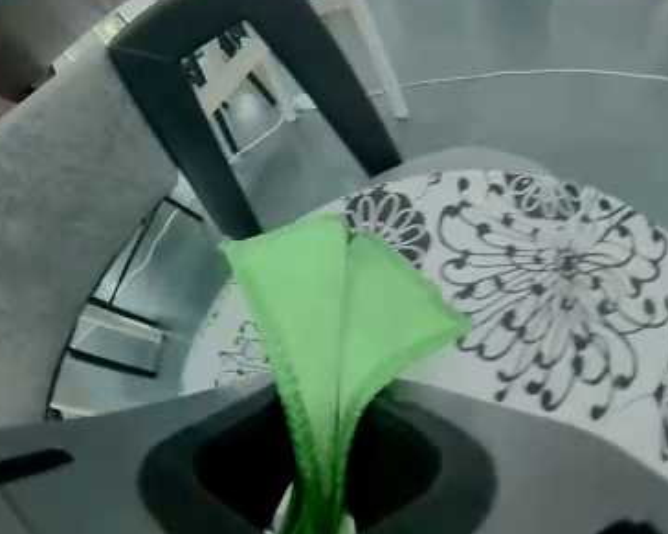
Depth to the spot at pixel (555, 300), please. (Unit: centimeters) approximately 13.2 centimeters
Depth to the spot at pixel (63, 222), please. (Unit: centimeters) approximately 13.1 centimeters
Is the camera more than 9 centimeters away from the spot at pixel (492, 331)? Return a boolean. true
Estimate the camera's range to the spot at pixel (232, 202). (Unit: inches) approximately 9.0 inches
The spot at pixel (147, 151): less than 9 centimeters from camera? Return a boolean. false
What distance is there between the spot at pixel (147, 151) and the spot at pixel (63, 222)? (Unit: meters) approximately 0.074 meters
